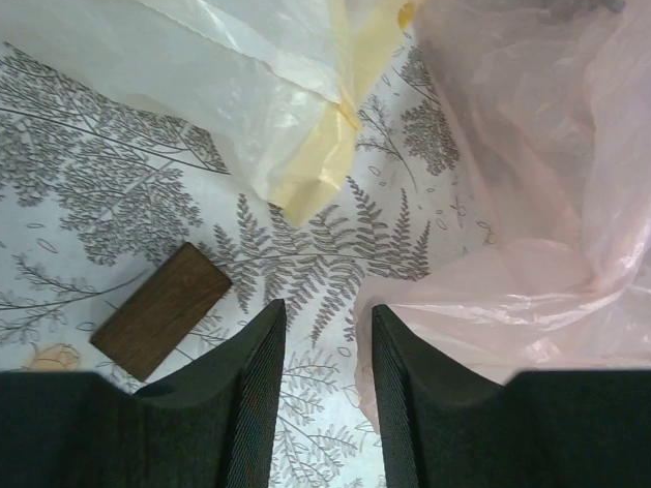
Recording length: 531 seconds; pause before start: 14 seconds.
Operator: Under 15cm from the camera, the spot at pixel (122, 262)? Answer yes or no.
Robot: no
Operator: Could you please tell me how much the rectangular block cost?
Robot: I'm sorry, but the photo doesn't show what the block cost.
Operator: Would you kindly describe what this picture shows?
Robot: A robot gripper is above a pale surface printed with fern and leaf patterns, with a dark brown block, a whitish and yellow plastic sheet or bag, and a pale pink one lying on it.
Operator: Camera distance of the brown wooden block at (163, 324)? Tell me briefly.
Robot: Somewhere near 20.0cm.
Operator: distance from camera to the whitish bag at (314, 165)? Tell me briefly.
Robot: The whitish bag at (314, 165) sits about 19.5cm away.
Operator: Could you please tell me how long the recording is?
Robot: 531 seconds.
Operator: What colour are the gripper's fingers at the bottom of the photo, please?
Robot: They are black.
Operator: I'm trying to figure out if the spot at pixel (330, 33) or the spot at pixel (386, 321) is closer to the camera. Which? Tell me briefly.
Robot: I'd say the spot at pixel (386, 321).
